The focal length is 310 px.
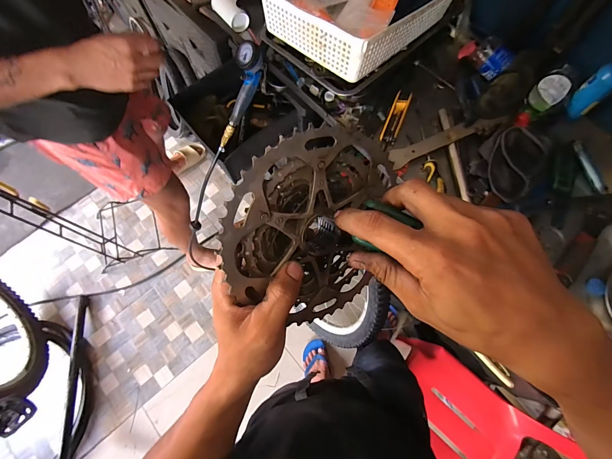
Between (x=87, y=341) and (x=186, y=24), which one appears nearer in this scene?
(x=186, y=24)

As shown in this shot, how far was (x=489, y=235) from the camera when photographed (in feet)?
0.619

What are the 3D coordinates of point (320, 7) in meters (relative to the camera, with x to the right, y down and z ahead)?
(0.026, -0.386, 0.547)

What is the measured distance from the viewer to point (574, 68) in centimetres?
65.4

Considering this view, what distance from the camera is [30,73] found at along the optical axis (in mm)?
483

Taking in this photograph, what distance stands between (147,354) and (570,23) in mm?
1725

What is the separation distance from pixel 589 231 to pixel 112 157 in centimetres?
105.0

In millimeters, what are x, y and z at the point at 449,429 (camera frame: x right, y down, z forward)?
(409, 572, 894)

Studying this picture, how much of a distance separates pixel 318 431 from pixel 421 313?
0.236m

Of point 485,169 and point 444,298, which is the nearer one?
point 444,298

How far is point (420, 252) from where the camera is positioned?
0.625 feet

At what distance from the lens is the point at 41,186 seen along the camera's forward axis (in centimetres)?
162.9

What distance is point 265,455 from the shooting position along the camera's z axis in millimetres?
342

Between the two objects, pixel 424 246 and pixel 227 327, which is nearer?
pixel 424 246

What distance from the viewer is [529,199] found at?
2.126 feet

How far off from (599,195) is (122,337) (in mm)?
1697

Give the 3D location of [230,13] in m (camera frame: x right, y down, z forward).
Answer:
(-0.190, -0.545, 0.792)

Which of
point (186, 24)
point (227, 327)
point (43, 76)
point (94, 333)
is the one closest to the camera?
point (227, 327)

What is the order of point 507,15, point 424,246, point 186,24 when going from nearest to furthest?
point 424,246, point 507,15, point 186,24

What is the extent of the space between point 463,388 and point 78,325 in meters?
1.528

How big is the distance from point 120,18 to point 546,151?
2.425 m

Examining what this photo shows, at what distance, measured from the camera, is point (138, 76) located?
0.548 meters

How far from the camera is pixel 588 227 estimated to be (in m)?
0.613
